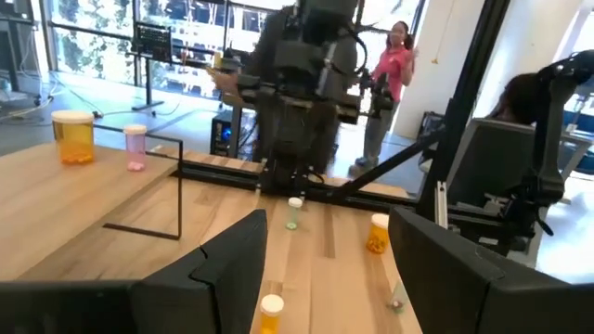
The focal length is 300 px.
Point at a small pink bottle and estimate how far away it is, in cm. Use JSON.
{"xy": [135, 131], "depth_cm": 41.7}
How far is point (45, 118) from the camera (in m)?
3.291
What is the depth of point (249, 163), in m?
0.891
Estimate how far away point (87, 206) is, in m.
0.319
